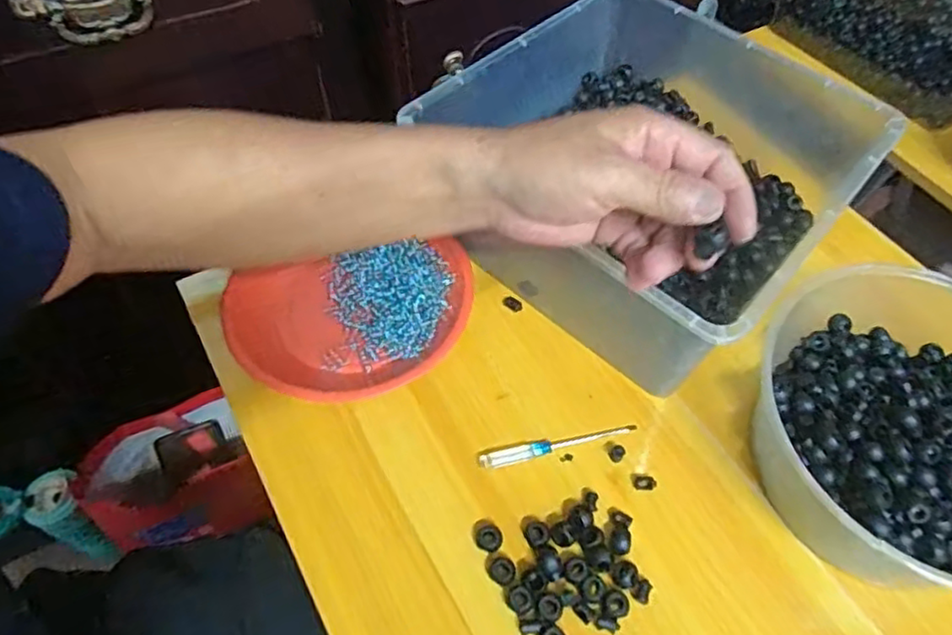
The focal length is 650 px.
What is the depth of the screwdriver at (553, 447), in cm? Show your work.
Opposite edges: (478, 464), (637, 427)
Actual size parallel to the image plane ≈ 12.5 cm
Apparent size = sqrt((637 - 478)^2 + (464 - 427)^2) = 163 px
Depth = focal length * actual size / apparent size = 650 * 12.5 / 163 = 49.8 cm
